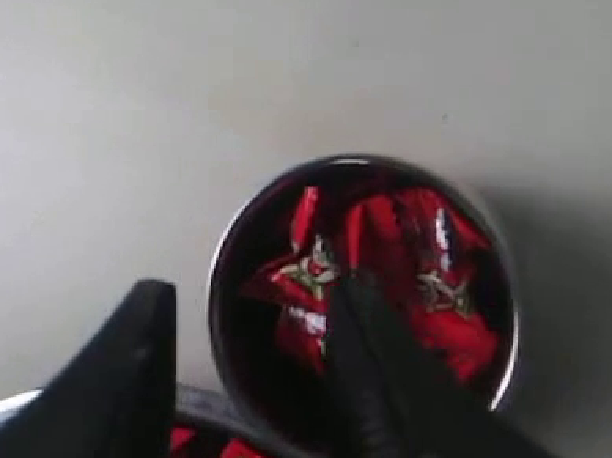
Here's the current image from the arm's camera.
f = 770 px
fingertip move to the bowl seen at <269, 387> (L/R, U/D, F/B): right 0.4cm, down 4.4cm, forward 4.1cm
